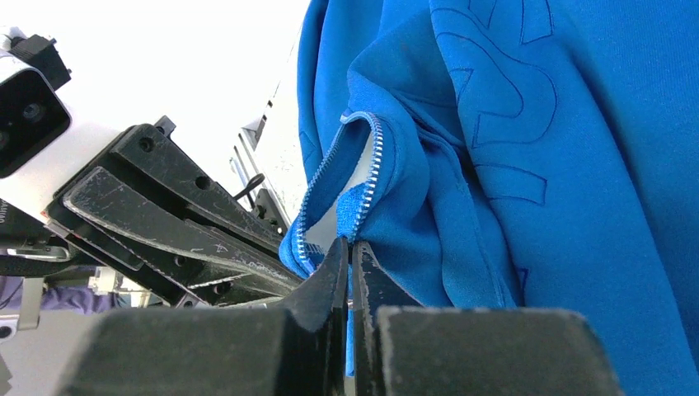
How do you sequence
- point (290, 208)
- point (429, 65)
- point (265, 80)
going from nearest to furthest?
point (429, 65) < point (290, 208) < point (265, 80)

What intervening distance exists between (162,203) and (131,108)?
57.4 cm

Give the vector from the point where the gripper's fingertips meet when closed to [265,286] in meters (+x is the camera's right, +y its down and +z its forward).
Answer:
(-0.044, 0.027, 0.036)

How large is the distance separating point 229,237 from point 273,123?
1.545 feet

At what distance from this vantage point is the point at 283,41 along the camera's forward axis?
2.222ft

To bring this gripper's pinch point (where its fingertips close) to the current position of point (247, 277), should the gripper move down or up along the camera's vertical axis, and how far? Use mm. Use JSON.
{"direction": "down", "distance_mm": 23}

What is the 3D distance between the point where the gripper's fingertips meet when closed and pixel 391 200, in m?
0.028

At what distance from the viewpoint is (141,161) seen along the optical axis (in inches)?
6.76

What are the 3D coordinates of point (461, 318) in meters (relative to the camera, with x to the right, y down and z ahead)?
(0.010, 0.011, 0.033)

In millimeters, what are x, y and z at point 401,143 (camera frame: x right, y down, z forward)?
(23, -25, 161)

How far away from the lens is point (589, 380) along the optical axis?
0.029m

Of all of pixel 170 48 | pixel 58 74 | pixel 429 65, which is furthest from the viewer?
pixel 170 48

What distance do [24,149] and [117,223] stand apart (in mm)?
55

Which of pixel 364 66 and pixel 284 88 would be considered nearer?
pixel 364 66

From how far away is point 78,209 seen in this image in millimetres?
156

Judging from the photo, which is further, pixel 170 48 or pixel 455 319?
pixel 170 48

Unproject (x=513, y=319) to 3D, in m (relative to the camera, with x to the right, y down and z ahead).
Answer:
(0.015, 0.011, 0.033)

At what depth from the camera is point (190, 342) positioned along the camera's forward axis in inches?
1.25

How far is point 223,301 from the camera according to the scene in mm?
202

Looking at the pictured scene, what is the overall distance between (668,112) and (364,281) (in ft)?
0.601

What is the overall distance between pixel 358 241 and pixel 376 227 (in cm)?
1.4

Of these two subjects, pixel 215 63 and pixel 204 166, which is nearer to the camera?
pixel 215 63

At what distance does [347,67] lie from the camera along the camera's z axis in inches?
14.58

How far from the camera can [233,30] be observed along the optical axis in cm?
63.4

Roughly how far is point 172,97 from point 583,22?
65.2cm

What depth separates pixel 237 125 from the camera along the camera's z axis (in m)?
0.741

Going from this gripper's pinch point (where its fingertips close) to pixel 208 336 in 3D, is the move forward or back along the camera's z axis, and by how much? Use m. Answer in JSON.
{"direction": "back", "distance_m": 0.117}
